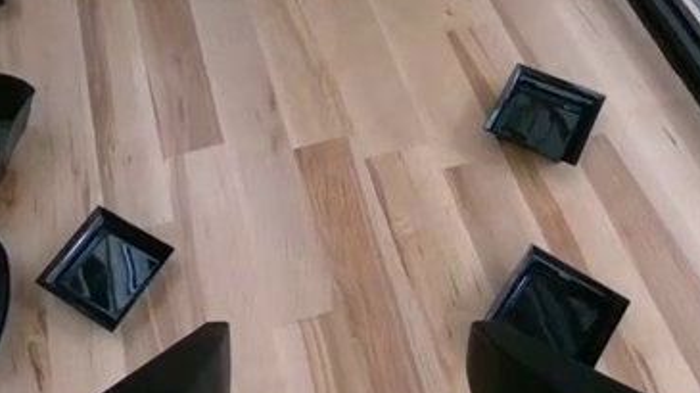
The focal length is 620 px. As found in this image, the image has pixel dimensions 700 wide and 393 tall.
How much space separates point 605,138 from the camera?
43.3 centimetres

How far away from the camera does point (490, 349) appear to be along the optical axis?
96 millimetres

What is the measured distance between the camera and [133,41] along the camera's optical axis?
0.476 m

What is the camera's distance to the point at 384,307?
1.223ft

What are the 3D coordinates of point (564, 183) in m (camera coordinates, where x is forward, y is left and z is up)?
(0.416, -0.138, 0.008)

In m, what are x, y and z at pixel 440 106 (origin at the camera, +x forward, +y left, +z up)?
(0.447, -0.062, 0.062)

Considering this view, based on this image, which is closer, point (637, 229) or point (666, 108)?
point (637, 229)

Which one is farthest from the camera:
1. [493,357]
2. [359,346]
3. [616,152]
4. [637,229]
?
[616,152]

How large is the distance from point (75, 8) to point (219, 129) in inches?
6.93

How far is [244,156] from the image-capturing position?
0.425 m

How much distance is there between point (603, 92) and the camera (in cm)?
45.2

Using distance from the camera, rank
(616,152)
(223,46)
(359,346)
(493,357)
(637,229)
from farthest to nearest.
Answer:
1. (223,46)
2. (616,152)
3. (637,229)
4. (359,346)
5. (493,357)

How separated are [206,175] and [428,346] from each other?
0.604ft

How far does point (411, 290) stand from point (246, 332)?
10.3cm

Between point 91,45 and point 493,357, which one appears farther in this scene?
point 91,45

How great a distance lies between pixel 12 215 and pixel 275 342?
201 mm

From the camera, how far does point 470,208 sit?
0.407 m

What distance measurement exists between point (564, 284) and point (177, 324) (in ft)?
0.753

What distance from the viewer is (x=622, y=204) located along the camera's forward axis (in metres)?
0.409

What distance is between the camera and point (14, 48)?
0.472m

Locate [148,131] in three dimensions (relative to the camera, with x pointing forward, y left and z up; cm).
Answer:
(43.5, 14.3, 4.6)

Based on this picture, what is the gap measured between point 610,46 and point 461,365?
26.6 centimetres

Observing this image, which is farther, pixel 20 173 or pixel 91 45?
pixel 91 45
